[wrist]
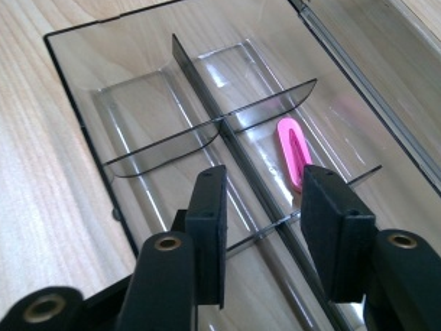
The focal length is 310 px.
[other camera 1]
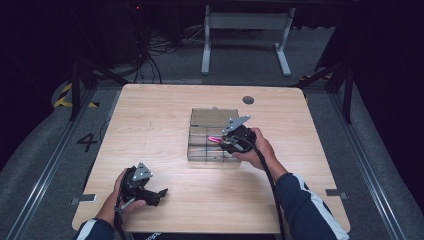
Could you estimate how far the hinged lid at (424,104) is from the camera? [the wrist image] That's 20.4 centimeters.
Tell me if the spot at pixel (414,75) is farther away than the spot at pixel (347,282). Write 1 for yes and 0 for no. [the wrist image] 1
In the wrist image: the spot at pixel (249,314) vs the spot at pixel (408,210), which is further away It would be the spot at pixel (408,210).
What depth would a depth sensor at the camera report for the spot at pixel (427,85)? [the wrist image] 21.0 centimeters or so.
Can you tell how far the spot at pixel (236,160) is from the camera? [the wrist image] It's about 17.4 centimeters away.
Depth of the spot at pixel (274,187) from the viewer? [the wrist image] Close to 17.0 centimeters.
